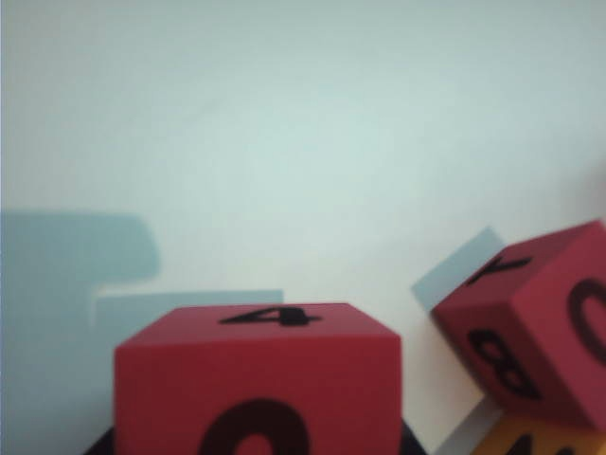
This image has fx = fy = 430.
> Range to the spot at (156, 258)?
16.5 cm
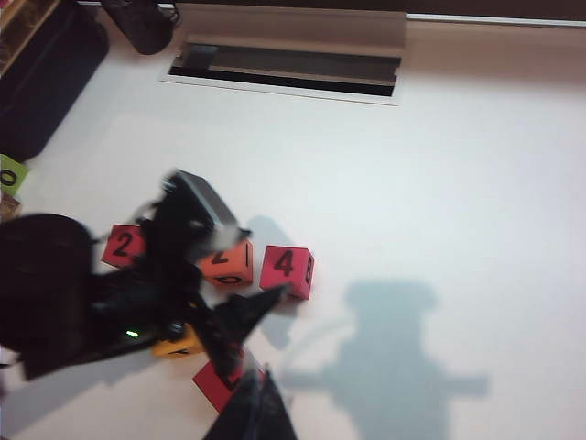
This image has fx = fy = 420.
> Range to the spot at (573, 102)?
53.4 cm
